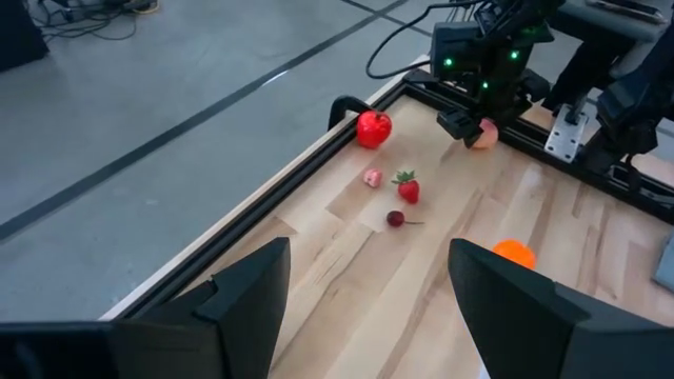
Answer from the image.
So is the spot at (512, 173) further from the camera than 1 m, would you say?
No
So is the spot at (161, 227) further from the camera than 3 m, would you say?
No
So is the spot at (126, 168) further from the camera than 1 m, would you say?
Yes
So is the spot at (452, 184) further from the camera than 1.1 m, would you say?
No
